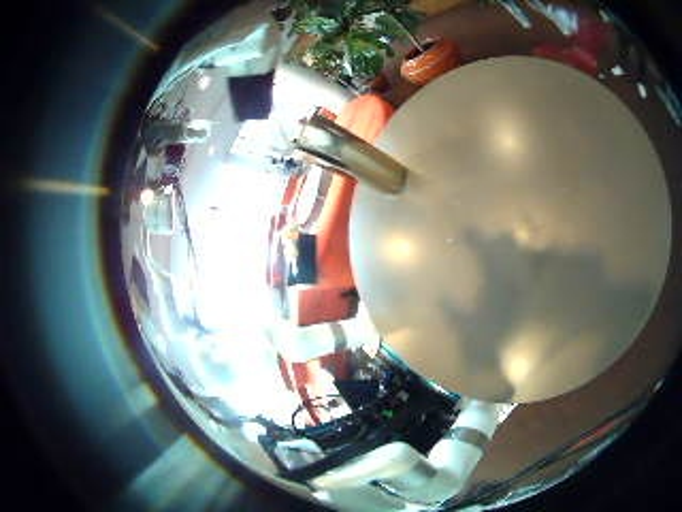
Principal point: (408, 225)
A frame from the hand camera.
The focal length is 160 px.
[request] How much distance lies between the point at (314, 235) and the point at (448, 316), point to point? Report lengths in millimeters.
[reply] 1115 mm
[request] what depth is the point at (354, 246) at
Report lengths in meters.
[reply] 0.52 m
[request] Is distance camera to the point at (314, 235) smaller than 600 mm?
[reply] no
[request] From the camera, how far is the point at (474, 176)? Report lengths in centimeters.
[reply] 31 cm
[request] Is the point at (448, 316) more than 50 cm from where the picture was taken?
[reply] no
